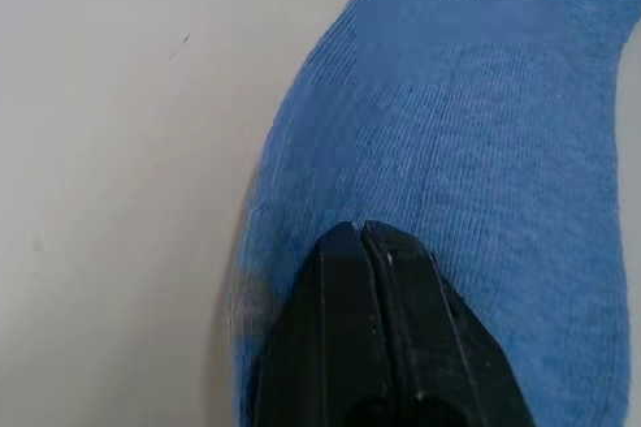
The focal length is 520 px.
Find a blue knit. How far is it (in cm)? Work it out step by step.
Position in the image: (449, 113)
Opposite edges: (278, 113), (618, 219)
Size in the image = sqrt((618 - 278)**2 + (219 - 113)**2) = 356 px
Real size ~ 7.5 cm
Distance from the camera = focal length * real size / size in the image = 520 * 7.5 / 356 = 11.0 cm
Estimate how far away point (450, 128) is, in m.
0.112
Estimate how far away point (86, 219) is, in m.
0.102
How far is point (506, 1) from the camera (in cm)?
14.3
